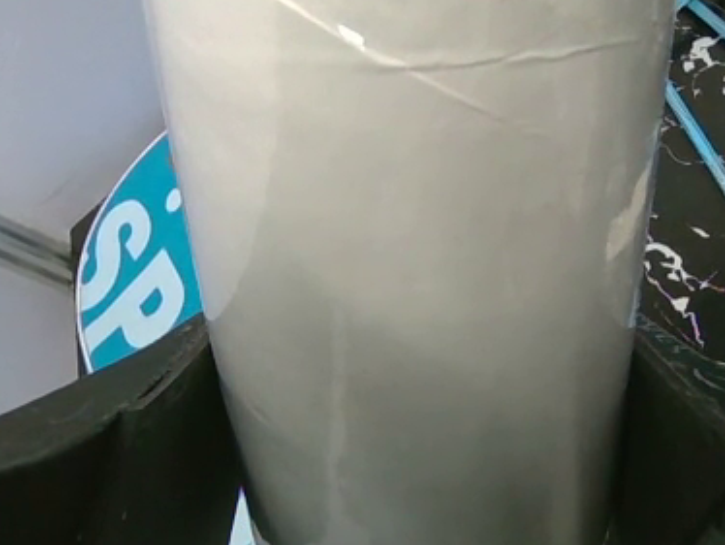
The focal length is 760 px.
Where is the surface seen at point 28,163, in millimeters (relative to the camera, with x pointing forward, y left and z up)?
(711, 304, 100)

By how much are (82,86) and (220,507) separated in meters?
0.626

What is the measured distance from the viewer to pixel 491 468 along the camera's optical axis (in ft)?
0.306

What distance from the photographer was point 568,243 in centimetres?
7.9

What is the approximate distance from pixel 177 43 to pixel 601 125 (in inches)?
1.72

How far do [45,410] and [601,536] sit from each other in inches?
3.24

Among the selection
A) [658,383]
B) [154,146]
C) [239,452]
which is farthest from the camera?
[154,146]

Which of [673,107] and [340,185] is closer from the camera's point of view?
[340,185]

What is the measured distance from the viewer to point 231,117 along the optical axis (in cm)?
7.6

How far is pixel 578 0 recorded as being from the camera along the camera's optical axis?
65 millimetres

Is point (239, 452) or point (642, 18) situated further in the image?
point (239, 452)

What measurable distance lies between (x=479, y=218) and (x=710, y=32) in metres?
0.410

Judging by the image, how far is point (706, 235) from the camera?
0.370m

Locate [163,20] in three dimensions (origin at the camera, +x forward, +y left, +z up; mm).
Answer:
(77, 20, 26)

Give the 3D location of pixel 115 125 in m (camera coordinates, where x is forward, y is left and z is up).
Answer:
(0.709, 0.226, 0.136)

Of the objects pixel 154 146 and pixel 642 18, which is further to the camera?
pixel 154 146

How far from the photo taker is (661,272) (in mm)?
378

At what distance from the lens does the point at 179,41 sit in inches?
3.01

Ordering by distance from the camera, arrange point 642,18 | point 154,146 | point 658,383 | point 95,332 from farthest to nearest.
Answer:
1. point 154,146
2. point 95,332
3. point 658,383
4. point 642,18

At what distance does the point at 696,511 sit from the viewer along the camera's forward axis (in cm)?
8.3

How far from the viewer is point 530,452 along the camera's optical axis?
94mm

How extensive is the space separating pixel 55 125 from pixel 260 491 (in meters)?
0.652
